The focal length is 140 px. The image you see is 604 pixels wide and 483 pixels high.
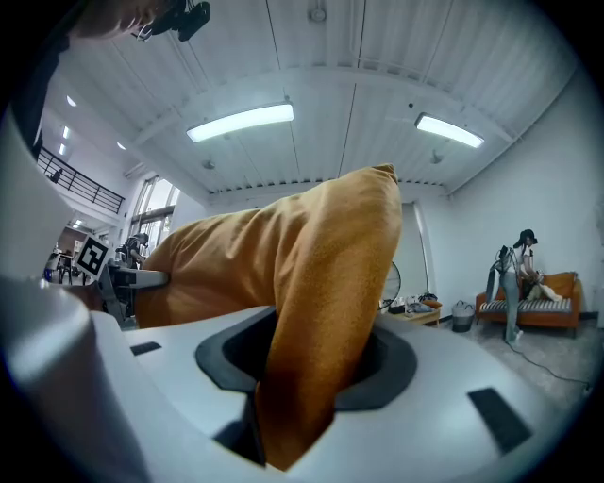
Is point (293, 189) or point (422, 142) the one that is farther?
point (293, 189)

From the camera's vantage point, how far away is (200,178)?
2.298 m

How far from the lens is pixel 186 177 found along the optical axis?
211.1 centimetres

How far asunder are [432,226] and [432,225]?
0.86 inches

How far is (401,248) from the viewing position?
2542 mm

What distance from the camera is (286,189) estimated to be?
2713 millimetres

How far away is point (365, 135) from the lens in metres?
1.596

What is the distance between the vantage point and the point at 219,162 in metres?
1.984

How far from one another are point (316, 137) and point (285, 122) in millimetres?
464

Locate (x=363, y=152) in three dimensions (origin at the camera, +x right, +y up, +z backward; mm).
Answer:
(894, 1345, -1902)

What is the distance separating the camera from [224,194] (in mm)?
2851

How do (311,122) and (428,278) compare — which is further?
(428,278)

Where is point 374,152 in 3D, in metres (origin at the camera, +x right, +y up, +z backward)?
(1.063, 1.357, -1.883)

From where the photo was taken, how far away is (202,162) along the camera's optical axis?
1.526 meters

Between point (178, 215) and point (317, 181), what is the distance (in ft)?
11.692

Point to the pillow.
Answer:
[321,293]

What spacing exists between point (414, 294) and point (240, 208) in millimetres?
3982

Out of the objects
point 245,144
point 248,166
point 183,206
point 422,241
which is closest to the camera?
point 245,144
